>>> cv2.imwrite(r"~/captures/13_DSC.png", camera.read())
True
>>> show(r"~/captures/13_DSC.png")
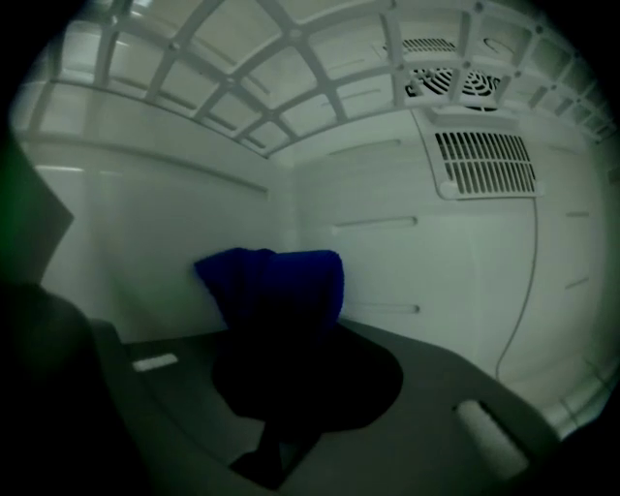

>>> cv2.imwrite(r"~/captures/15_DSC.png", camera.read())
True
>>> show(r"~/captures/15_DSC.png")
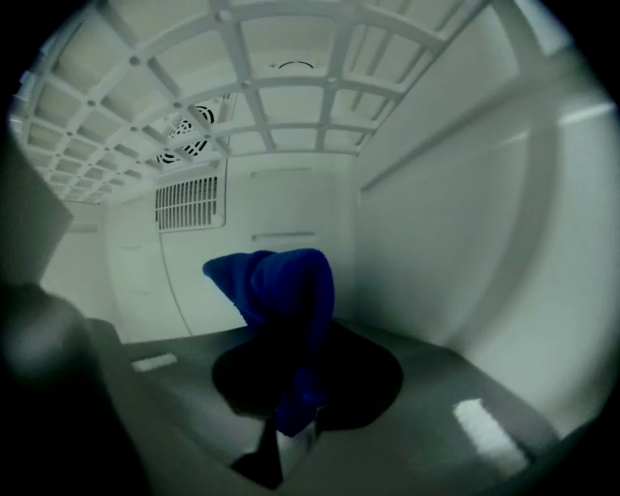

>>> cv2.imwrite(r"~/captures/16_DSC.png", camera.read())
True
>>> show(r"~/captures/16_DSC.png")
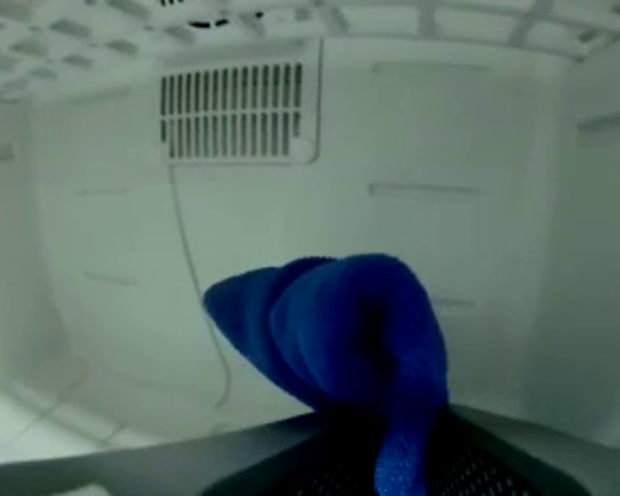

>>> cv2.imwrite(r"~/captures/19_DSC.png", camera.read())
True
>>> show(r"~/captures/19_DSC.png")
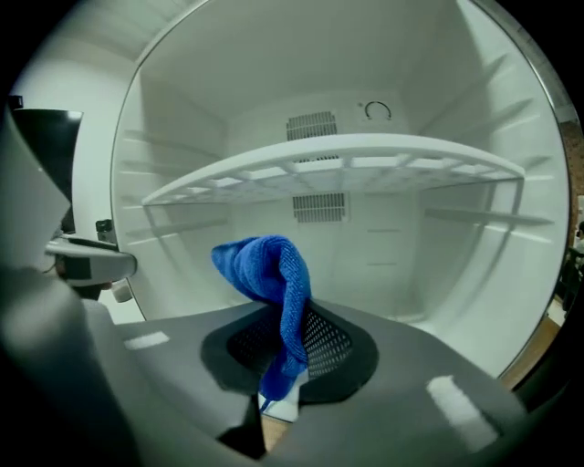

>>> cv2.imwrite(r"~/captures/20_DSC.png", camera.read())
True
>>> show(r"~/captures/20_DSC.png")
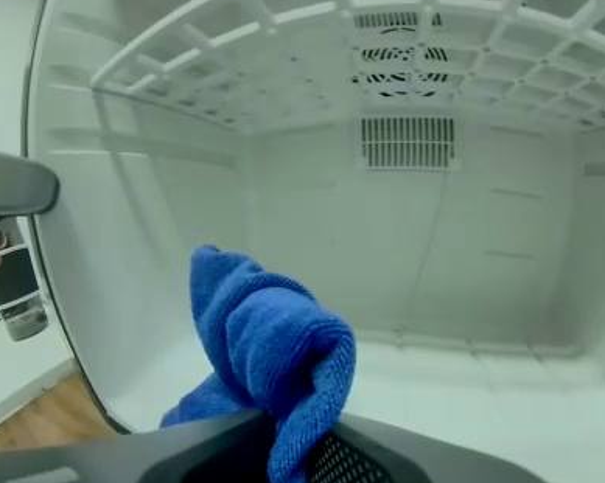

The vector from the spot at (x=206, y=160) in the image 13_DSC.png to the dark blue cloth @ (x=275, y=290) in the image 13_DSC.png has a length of 9.1 cm.
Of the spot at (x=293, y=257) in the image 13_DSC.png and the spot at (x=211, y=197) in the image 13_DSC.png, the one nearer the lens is the spot at (x=211, y=197) in the image 13_DSC.png.
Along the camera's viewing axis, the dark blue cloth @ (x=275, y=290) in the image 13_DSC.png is 9.4 cm out.
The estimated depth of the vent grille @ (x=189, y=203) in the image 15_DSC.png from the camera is 12.2 cm.
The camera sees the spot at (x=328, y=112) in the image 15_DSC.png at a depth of 6.2 cm.
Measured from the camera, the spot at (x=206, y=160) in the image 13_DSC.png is 6.6 cm away.
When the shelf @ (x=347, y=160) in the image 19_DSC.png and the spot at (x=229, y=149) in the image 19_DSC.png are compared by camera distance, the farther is the spot at (x=229, y=149) in the image 19_DSC.png.
